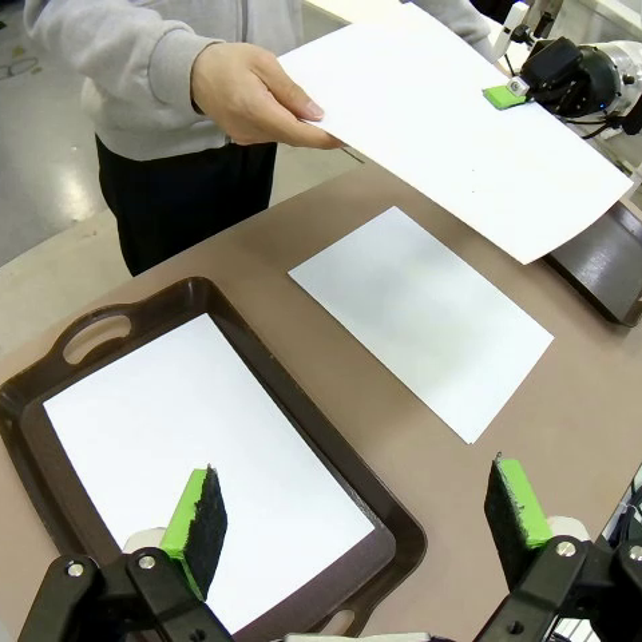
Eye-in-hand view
How long is the sheet located at <440, 327> at its longest point?
0.297 meters

What's the distance from my viewpoint to the sheet located at <440, 327>?
0.589 meters

